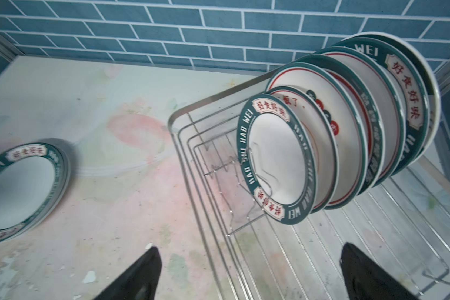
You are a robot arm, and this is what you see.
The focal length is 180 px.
How far is the larger roundel plate at (304, 76) from where the fingertips are?
[a] 8in [b] 15in

a

To reach the dish rack at (275, 263), how far do I go left or right, up or down, forward or back?
[a] right: 2in; up: 8in; forward: 5in [b] left: 2in; up: 8in; forward: 5in [c] left: 2in; down: 8in; forward: 5in [d] right: 2in; down: 8in; forward: 5in

d

The frontmost plate at (273, 144) is to the right of the end effector, true?
[a] No [b] Yes

b

What's the remaining forward stroke to the frontmost plate at (273, 144)?
[a] 15in [b] 7in

b

